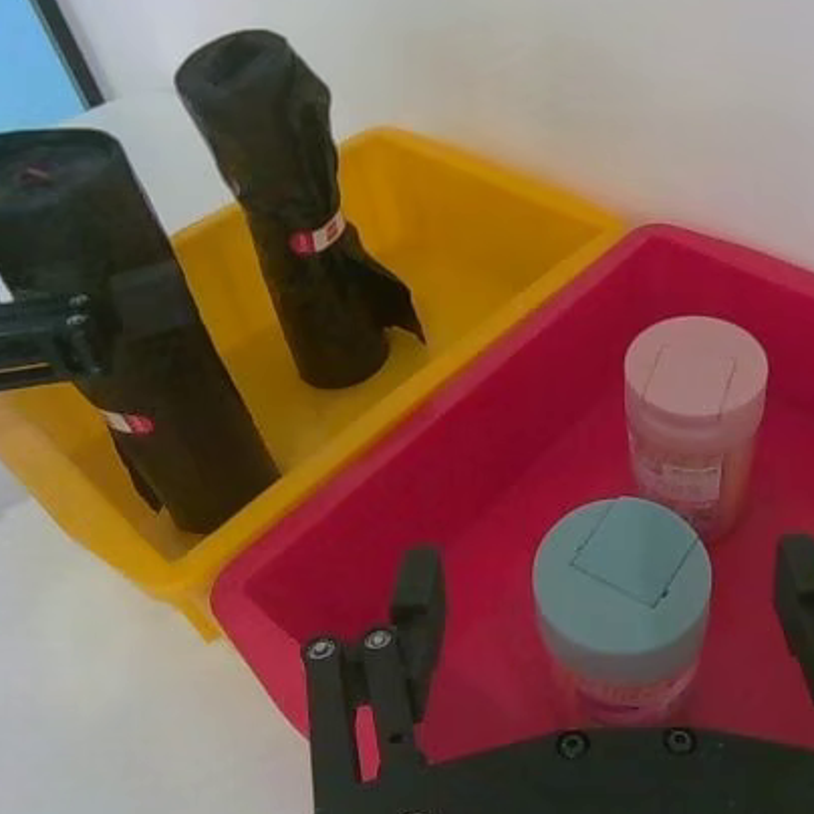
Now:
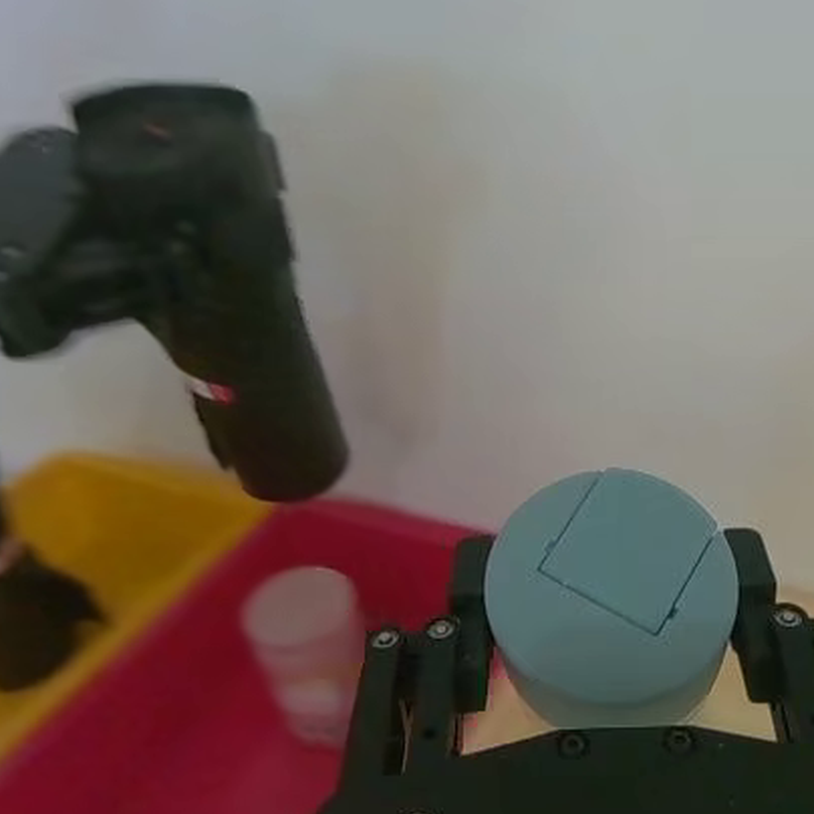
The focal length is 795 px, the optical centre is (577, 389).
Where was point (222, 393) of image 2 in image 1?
moved
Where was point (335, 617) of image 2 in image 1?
[747, 391]
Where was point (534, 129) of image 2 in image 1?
out of view
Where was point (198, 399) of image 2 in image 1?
moved
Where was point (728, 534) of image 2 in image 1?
moved
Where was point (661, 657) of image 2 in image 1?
moved
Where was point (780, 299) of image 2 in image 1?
out of view
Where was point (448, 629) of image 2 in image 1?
on the gripper
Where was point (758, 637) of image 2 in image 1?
on the gripper
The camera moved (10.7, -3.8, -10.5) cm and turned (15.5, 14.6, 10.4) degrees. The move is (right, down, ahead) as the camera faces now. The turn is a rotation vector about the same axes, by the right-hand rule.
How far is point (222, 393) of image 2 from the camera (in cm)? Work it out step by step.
Same point in image 1: it moved, so can't triangulate
Depth by eye ≈ 26.5 cm
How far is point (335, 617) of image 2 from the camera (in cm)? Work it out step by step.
Same point in image 1: (747, 391)
Lens distortion: small
Corrected for the turn = (747, 391) rotated by (-15.5, -14.6, -10.4) degrees = (561, 596)
Disparity in x = 561 − 335 = 226 px
Pixels from centre = 561 − 577 = -16 px
Depth = (focal length × move right − pixels from centre × move ahead) / disparity = (795 × 10.7 − (-16) × (-10.5)) / 226 = (8506.5 − 168) / 226 = 8338.5 / 226 = 36.9 cm
